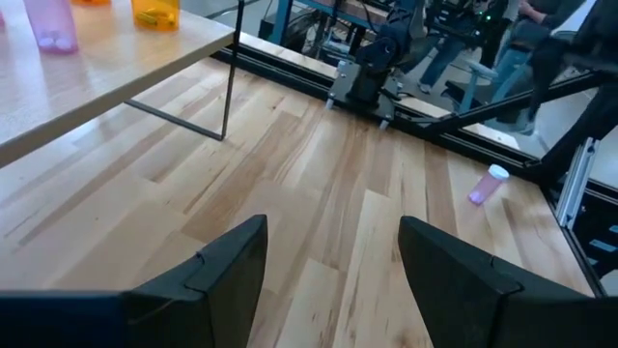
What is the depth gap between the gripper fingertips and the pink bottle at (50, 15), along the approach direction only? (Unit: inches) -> 5.0 in.
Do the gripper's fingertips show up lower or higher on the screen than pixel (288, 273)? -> Higher.
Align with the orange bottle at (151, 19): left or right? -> Left.
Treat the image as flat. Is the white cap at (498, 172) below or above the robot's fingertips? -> Above.
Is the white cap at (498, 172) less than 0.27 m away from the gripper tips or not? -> No.
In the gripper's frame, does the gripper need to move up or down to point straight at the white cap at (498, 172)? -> Down.
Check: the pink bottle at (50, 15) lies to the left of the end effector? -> Yes.
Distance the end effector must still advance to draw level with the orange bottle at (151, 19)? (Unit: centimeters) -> 21.5 cm.
